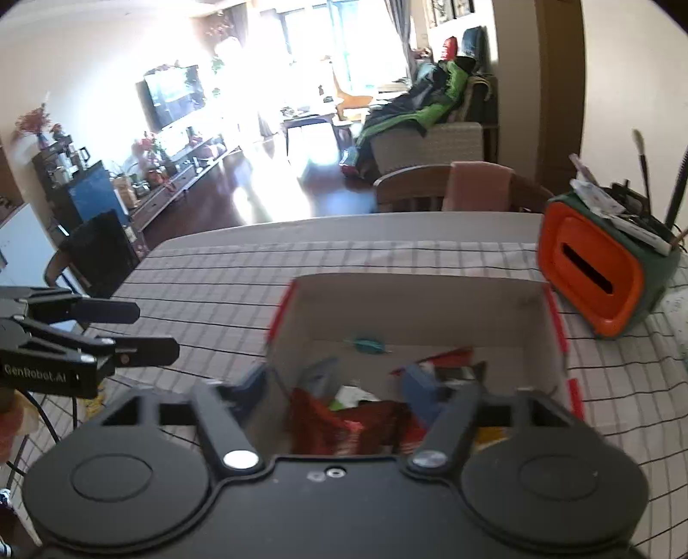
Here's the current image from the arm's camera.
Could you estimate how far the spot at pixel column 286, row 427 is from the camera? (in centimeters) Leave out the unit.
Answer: 32.8
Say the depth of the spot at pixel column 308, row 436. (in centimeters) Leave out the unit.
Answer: 24.8
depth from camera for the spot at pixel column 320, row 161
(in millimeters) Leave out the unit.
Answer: 3327
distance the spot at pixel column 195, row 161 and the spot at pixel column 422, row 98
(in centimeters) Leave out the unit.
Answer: 267.1
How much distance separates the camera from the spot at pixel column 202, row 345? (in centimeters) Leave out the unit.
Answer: 45.6
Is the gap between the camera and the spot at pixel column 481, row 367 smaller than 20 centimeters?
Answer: nope
